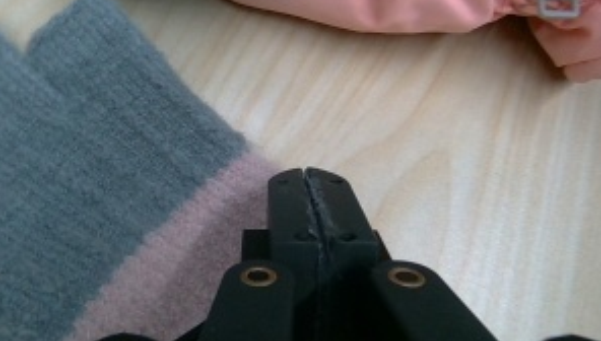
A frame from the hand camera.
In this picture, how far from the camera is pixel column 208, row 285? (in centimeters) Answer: 11.8
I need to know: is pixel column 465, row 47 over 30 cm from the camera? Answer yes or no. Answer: no
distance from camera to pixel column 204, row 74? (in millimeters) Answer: 144
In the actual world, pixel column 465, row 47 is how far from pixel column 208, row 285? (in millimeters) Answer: 128
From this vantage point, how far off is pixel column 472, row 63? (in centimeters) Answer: 16.9
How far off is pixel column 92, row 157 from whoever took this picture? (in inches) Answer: 4.9
